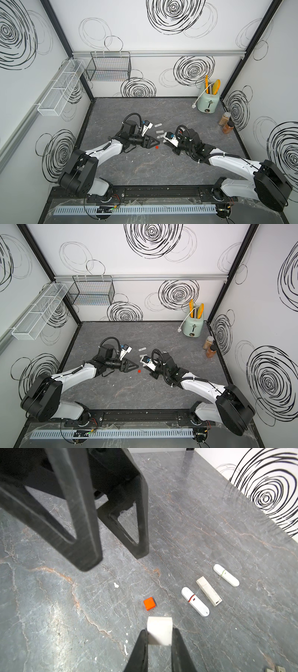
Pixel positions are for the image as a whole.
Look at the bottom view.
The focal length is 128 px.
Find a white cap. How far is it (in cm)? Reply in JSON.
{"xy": [159, 625], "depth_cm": 8.9}
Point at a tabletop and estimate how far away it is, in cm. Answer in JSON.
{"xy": [197, 517], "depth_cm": 37.0}
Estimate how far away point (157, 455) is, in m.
0.524
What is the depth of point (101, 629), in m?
0.200
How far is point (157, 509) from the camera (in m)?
0.360
